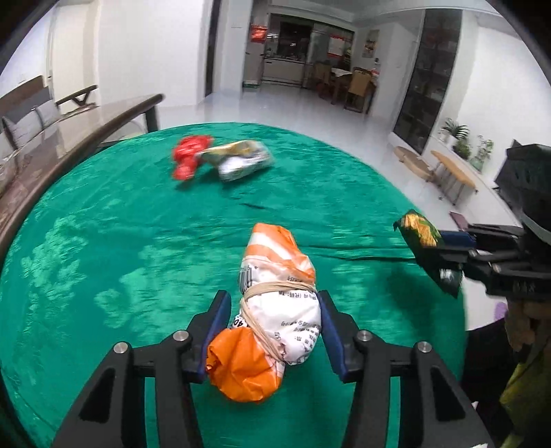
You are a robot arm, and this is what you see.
Give me the depth of the red wrapper near <187, 152>. If it isn't there, say "N/A". 0.26 m
Say the depth of the spot at <218, 103>. 2.21 m
Straight-line distance, the green tablecloth near <138, 241> to the spot at <391, 84>? If it isn't there, say "N/A". 4.47 m
